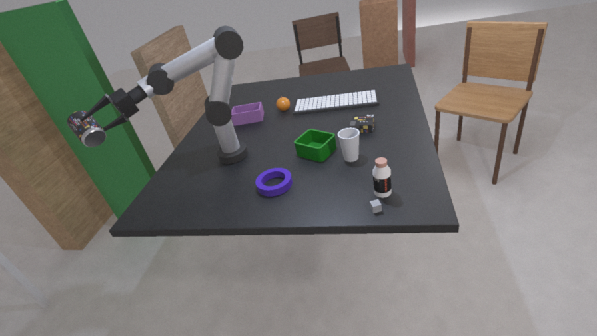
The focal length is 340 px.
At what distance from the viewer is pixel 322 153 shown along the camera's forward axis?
43.78 inches

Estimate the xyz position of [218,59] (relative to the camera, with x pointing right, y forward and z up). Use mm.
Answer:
(-245, 1050, 333)

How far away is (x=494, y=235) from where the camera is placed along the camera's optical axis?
71.33 inches

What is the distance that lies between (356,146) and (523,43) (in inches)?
61.88

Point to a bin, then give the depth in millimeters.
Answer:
[316, 141], 1224 millimeters

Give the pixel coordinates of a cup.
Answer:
(349, 143)

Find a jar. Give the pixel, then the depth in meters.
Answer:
(86,129), 1.020 meters

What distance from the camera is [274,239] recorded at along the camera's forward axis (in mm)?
2084

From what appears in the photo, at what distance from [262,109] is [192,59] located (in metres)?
0.47

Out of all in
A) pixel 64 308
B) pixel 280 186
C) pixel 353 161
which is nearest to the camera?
pixel 280 186

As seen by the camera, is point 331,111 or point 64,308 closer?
point 331,111

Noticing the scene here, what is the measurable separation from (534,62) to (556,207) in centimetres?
82.9

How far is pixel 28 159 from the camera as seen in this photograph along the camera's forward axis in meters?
2.00

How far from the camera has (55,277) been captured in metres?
2.16

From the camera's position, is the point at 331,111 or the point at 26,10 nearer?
the point at 331,111

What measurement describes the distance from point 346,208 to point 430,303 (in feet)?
3.13

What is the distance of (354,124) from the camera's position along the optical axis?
122.6 centimetres

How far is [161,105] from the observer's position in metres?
1.92

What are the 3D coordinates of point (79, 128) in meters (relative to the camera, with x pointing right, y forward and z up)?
(-0.655, 1.022, 0.119)

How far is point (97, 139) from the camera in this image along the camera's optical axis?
1.05 meters
